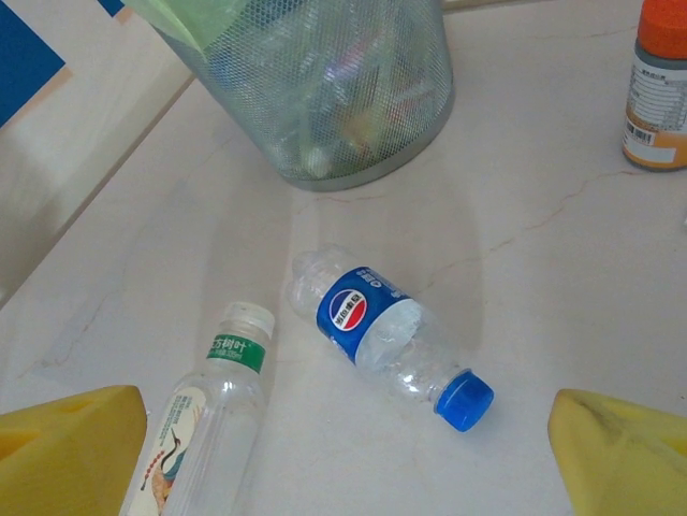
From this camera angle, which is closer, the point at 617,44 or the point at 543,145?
the point at 543,145

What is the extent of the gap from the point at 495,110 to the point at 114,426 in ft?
1.30

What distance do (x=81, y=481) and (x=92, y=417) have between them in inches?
0.41

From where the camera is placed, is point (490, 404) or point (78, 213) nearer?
point (490, 404)

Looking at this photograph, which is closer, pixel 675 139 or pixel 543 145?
pixel 675 139

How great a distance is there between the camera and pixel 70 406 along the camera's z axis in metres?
0.08

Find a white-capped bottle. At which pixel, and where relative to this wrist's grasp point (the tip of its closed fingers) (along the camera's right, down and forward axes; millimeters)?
[215, 413], offset (-82, 65, 173)

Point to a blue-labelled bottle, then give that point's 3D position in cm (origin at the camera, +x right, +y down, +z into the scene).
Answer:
(382, 328), at (2.4, 4.1, 24.9)

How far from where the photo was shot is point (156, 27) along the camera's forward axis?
0.994 feet

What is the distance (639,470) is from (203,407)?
0.817 ft

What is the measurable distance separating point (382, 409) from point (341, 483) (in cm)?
5.2

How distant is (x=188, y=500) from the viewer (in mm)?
245

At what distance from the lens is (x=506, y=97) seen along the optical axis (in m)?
0.39

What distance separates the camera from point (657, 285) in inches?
9.89

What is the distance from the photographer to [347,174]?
1.292ft

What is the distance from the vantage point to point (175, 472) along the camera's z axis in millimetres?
247

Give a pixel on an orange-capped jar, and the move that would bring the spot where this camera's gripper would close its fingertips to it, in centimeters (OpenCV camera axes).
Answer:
(656, 96), offset (18.5, -12.9, 15.3)

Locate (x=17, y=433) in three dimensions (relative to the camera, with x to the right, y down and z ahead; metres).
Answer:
(-0.055, 0.030, 0.072)

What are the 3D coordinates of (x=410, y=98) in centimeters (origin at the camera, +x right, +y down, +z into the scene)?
(5.8, -13.3, 35.2)

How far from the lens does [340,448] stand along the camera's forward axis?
0.28m
